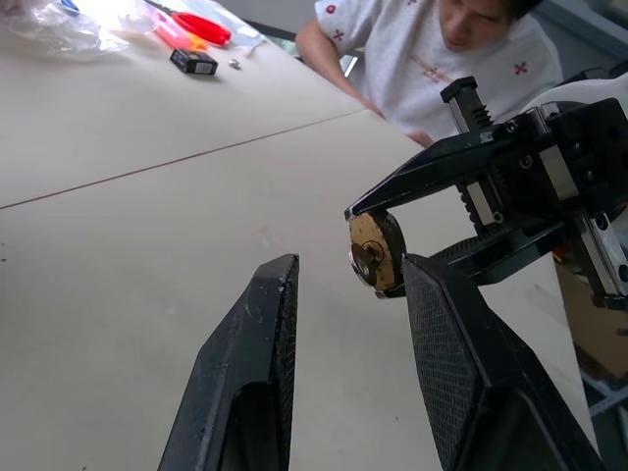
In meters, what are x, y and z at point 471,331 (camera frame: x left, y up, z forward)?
(-0.027, -0.016, 0.066)

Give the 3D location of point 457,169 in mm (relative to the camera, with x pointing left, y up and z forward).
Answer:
(-52, 25, 141)

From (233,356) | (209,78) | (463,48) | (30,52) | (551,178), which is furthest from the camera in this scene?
(463,48)

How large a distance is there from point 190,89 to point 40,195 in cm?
23.8

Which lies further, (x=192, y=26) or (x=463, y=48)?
(x=463, y=48)

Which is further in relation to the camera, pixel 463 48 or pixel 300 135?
pixel 463 48

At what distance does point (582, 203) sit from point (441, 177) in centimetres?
5.2

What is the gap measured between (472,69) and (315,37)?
33.8 cm

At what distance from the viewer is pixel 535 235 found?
0.468 feet

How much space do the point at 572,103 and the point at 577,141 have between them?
0.018 meters

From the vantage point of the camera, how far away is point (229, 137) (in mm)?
381

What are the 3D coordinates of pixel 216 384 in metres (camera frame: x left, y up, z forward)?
(0.015, -0.023, 0.061)

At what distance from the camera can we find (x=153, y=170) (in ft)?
0.950

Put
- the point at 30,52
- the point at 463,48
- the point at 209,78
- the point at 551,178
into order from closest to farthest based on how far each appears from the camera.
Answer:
1. the point at 551,178
2. the point at 30,52
3. the point at 209,78
4. the point at 463,48

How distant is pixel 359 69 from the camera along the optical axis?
0.891m

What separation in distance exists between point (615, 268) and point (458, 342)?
109mm

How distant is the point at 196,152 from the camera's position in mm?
333

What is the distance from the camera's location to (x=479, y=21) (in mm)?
734

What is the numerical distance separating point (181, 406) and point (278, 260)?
0.044m

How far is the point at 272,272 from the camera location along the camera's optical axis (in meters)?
0.086

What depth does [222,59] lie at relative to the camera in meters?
0.528

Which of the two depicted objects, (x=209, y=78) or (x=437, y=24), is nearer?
(x=209, y=78)

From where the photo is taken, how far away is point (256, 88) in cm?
51.0
